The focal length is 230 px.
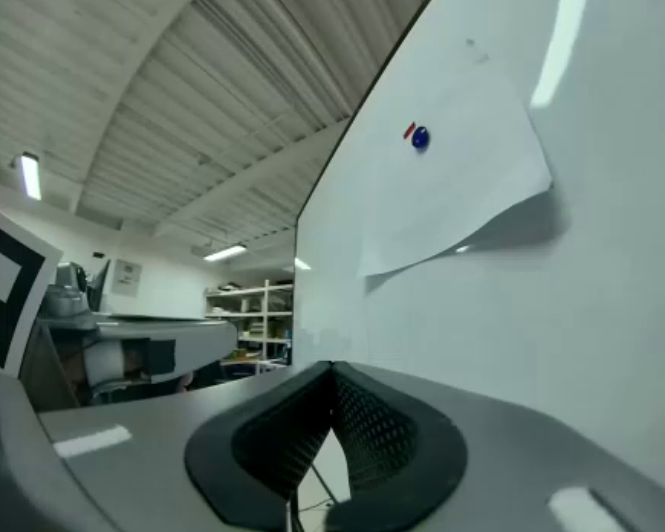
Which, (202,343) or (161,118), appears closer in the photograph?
(202,343)

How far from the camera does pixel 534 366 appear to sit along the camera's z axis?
139 mm

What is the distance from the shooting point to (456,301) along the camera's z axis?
22.3cm

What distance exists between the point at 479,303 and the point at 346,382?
169 millimetres

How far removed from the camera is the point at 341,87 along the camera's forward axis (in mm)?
1563

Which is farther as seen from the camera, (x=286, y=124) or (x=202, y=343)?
(x=286, y=124)

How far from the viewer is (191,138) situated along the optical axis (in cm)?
196.9

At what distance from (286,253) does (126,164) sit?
264.9cm

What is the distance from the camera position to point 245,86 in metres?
1.502

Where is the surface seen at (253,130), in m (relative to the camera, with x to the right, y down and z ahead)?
(-0.779, -1.315, 1.970)

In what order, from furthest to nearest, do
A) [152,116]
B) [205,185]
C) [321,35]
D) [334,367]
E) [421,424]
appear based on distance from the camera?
[205,185]
[152,116]
[321,35]
[334,367]
[421,424]

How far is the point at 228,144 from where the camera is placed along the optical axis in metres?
2.116

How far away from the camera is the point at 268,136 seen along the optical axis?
2.057m

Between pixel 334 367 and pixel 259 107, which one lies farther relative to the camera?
pixel 259 107

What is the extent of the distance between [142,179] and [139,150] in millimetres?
603

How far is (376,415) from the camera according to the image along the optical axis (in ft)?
0.241

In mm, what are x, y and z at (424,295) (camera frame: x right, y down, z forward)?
(112, 37, 271)

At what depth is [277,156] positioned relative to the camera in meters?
2.266

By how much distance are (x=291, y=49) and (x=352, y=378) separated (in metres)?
1.990

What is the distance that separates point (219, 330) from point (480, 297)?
0.222 metres

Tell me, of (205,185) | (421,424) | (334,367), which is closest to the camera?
(421,424)

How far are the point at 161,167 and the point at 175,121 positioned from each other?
82.4 centimetres

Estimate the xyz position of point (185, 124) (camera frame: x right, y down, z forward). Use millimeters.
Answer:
(-1440, -1366, 1790)
